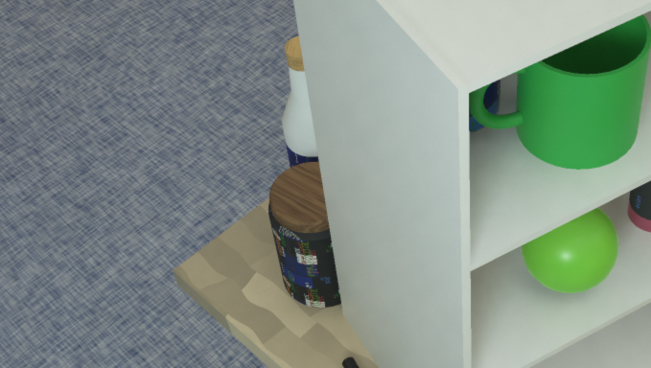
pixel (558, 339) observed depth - 0.85 m
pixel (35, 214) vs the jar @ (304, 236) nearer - The jar @ (304, 236)
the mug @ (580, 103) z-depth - 0.70 m
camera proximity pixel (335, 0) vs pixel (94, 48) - Pixel (335, 0)
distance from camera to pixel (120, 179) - 2.18 m
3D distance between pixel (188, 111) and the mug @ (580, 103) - 1.65 m
